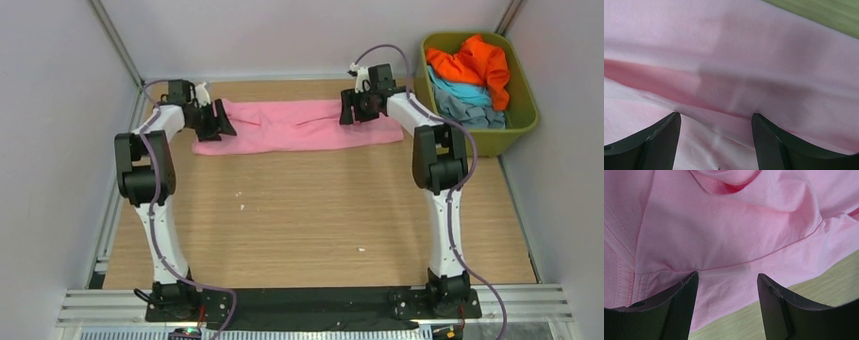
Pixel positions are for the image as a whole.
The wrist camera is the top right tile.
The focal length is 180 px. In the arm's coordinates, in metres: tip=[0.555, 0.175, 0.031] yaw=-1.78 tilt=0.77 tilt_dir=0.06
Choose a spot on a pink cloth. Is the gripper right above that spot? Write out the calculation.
Pink cloth: pixel (722, 38)
Spot straight below the gripper: (718, 114)
Gap right in the image ≈ 0.004 m
Gap up in the image ≈ 0.063 m
Image right, in the arm's axes = (cos(yaw), sin(yaw)) = (cos(-1.78), sin(-1.78)) = (-0.208, -0.978)
Image up, in the arm's axes = (-sin(yaw), cos(yaw)) = (0.978, -0.208)
Move = gap right × image right + gap up × image up = 0.004 × (-0.208, -0.978) + 0.063 × (0.978, -0.208) = (0.061, -0.017) m
Goal = tip + move = (0.555, 0.175) + (0.061, -0.017) = (0.616, 0.158) m
Distance to move = √(0.061² + (-0.017)²) = 0.063 m
Lined up (within 0.02 m)? 0.063 ≥ 0.02, so no
